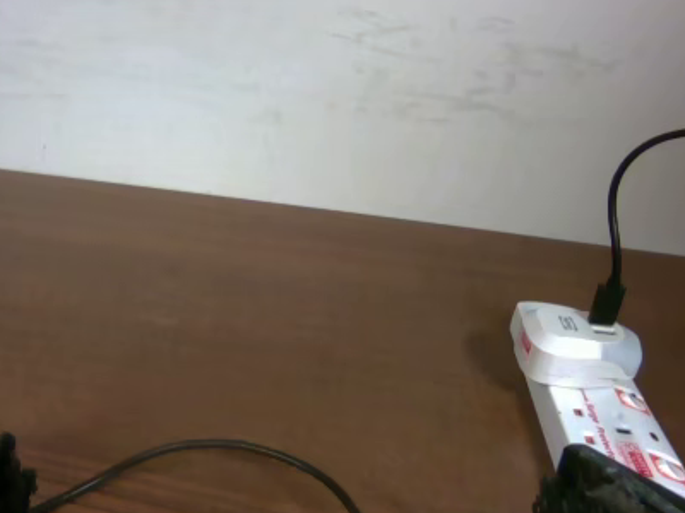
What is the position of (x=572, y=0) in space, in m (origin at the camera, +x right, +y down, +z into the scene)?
(0.206, -0.231, 0.521)

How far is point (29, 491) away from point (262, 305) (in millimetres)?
353

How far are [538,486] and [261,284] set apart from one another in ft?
0.852

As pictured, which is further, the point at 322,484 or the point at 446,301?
the point at 446,301

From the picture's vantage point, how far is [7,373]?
1.101 feet

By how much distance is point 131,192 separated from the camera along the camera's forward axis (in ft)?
2.008

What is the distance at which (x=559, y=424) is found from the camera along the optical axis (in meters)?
0.335

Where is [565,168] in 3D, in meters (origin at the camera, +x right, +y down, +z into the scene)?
(0.228, -0.091, 0.596)

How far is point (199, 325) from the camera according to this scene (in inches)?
16.15

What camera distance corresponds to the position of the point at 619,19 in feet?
1.730

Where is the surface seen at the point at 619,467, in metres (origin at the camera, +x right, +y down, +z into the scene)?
(0.039, 0.030, 0.083)

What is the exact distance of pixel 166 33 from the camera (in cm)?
54.9

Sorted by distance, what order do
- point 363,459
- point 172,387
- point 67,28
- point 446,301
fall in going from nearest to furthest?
point 363,459 < point 172,387 < point 446,301 < point 67,28

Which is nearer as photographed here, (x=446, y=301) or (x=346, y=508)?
(x=346, y=508)

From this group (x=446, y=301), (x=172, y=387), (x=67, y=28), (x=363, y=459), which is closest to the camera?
(x=363, y=459)

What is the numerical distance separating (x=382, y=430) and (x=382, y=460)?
2.4cm

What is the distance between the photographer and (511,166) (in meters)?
0.598

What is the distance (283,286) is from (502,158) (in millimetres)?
277

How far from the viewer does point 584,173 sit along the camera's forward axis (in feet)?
1.958

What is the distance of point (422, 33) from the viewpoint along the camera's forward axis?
0.539 metres

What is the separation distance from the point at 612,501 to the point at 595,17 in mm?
546

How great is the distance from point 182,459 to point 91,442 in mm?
53

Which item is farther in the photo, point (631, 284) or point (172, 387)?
point (631, 284)
